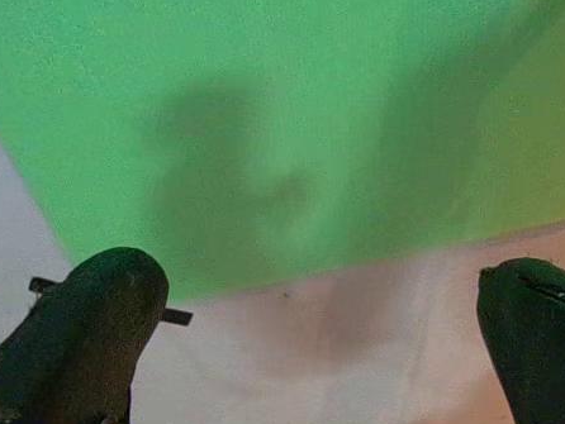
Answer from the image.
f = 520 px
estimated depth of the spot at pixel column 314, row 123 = 13 in
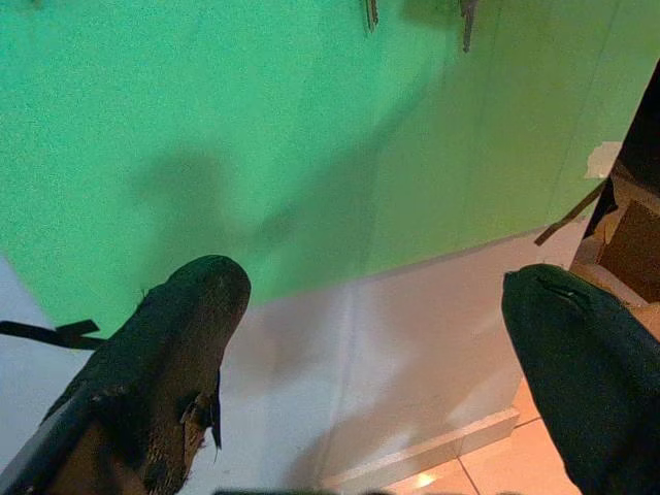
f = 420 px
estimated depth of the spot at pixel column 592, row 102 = 16 in
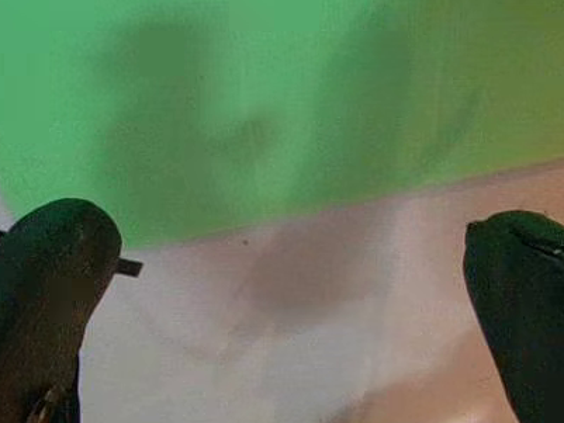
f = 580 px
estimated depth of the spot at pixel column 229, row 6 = 12 in
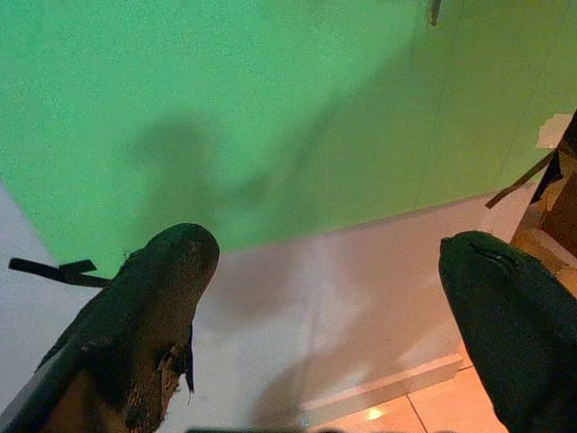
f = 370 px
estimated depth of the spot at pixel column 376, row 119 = 14 in
